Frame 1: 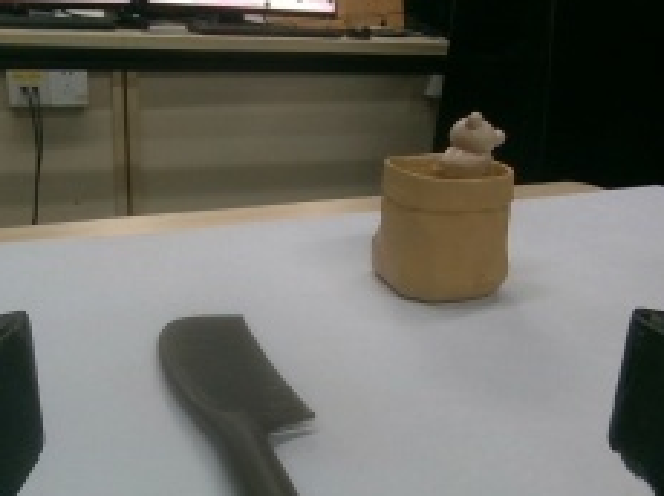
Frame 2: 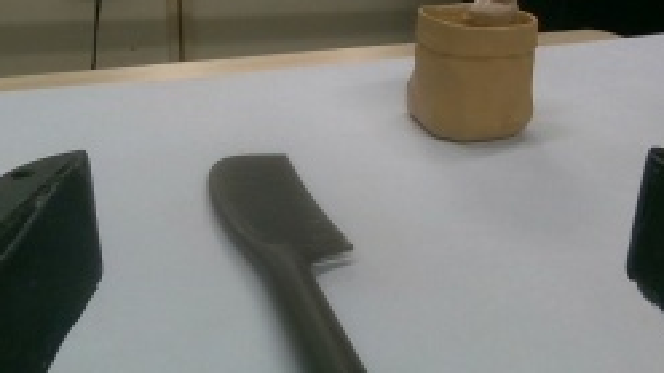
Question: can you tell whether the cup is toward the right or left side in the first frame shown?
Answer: Right.

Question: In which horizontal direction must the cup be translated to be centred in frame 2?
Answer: Left.

